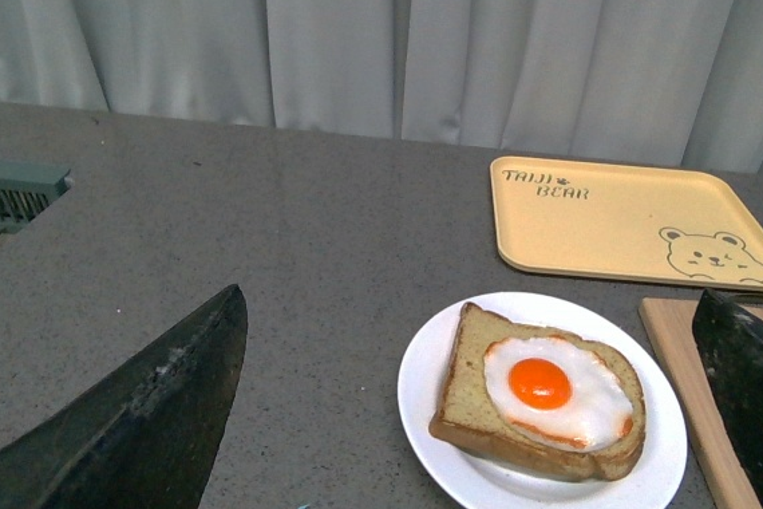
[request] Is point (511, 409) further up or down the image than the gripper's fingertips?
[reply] down
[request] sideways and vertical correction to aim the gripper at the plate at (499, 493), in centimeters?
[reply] 4.2 to the right, 24.4 down
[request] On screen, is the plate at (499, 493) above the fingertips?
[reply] no
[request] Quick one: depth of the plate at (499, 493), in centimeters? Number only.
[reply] 32.4
